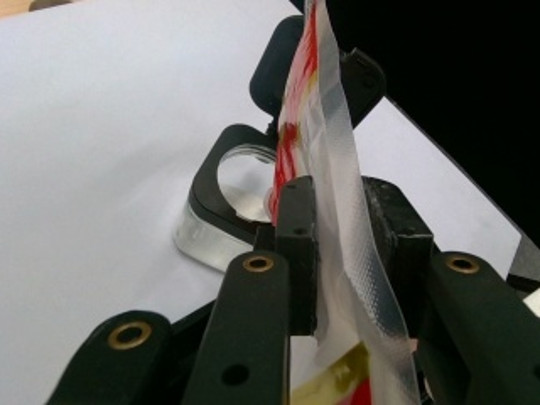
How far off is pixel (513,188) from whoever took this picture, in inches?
41.2 in

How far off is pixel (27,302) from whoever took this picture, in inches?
9.3 in

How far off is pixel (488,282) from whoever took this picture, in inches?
2.6 in

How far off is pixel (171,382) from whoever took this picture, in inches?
2.4 in

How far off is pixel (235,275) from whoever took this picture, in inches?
2.9 in

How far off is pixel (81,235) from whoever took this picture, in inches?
10.4 in

